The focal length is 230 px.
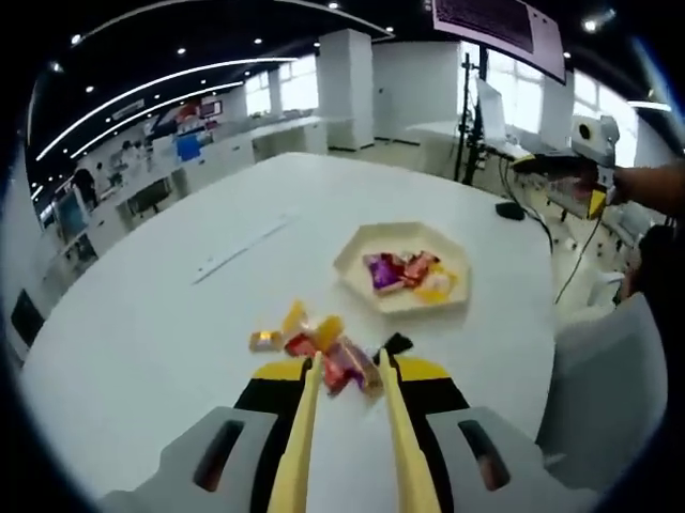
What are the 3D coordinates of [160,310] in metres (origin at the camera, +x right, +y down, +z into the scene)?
(-0.353, 0.093, 0.302)

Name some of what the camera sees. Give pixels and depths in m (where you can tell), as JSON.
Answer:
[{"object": "white round table", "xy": [150, 321]}, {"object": "stand", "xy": [483, 66]}, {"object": "long pale strip", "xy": [244, 250], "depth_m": 0.426}]

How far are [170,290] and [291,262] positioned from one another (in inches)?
10.34

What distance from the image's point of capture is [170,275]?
1.233 feet

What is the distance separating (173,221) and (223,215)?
8.96 inches

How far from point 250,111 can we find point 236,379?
6.542 meters

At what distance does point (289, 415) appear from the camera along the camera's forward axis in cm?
6.3

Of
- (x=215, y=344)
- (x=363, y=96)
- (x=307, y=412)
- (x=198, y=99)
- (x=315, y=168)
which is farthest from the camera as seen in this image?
(x=198, y=99)

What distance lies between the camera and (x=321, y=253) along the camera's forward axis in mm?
403

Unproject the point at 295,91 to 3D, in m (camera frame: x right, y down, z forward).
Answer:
(-1.271, -3.965, 4.108)

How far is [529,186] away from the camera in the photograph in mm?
2632

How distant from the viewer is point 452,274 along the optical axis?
32.3cm

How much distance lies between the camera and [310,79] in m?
3.781

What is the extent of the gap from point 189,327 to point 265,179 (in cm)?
63.6

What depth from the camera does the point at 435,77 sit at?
3060 mm

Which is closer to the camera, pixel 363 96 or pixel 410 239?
pixel 410 239

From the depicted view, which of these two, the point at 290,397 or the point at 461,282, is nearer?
the point at 290,397

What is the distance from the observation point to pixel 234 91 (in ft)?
13.686
